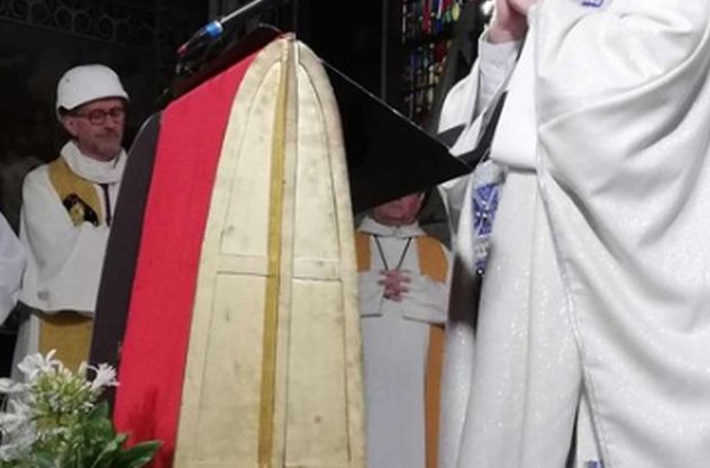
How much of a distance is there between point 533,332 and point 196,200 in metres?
0.53

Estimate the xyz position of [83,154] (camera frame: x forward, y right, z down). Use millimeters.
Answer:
(7515, -1258, -367)

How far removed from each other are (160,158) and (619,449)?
904 millimetres

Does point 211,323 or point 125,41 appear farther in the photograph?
point 125,41

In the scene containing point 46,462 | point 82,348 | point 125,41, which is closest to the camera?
point 46,462

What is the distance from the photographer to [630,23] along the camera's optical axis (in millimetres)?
2394

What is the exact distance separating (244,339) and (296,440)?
16 cm

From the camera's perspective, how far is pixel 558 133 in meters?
2.36

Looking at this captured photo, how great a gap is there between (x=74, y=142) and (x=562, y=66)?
551cm

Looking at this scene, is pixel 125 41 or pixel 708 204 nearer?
pixel 708 204

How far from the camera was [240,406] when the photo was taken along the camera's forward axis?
2.24 metres

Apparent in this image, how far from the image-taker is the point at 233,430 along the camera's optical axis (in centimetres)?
223

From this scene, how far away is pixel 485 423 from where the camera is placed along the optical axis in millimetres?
2418

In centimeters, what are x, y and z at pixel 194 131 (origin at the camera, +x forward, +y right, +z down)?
(253, -25, -16)

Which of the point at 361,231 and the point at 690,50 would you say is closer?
the point at 690,50

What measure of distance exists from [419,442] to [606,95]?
5383 millimetres

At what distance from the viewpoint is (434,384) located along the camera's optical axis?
25.2 ft

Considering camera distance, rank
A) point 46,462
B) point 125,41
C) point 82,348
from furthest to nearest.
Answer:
1. point 125,41
2. point 82,348
3. point 46,462

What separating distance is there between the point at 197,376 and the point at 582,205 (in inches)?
23.6

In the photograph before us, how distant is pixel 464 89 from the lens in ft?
9.18

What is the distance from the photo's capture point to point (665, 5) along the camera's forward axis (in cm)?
241

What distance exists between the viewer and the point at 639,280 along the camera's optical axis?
7.65 ft

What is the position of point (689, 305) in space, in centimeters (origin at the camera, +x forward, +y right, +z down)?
(233, 47, 10)
